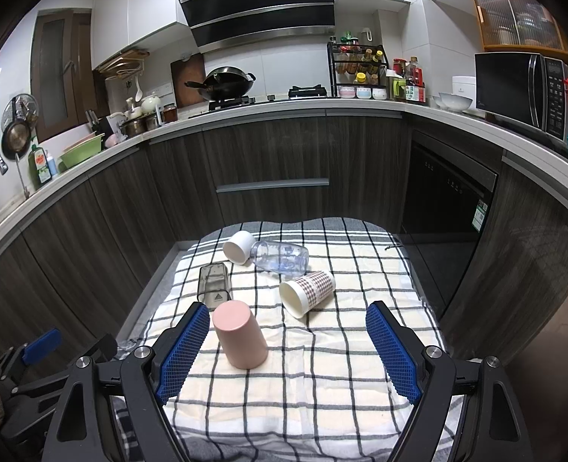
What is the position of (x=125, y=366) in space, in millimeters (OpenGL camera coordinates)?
(-60, -50, -61)

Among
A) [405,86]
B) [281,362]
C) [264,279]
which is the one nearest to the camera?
[281,362]

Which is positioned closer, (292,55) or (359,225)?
(359,225)

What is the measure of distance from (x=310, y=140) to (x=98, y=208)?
3.336ft

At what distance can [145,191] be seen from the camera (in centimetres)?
112.4

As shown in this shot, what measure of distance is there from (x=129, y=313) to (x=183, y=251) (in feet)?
2.024

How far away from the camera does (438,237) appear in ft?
2.446

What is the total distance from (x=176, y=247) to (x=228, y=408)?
1.350 meters

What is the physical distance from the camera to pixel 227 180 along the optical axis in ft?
3.853

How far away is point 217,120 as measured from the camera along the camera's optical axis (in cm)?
98.2

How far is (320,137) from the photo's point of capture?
3.303 feet

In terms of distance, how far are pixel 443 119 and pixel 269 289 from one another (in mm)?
741

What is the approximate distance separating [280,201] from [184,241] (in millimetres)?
718

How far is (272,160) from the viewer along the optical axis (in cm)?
109.7

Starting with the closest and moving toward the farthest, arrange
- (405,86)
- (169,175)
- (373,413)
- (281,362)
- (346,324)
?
(373,413) → (281,362) → (346,324) → (405,86) → (169,175)

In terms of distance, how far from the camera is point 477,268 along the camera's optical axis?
483 millimetres

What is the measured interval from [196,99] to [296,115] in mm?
951

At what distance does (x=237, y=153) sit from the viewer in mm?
1089

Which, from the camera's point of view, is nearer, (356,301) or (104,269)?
(356,301)

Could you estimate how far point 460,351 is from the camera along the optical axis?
527mm

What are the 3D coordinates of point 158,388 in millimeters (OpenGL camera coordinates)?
(-45, -54, -59)

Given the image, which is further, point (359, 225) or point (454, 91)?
point (454, 91)

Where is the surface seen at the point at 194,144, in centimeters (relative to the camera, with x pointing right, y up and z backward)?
(-46.0, 44.8, -107.4)
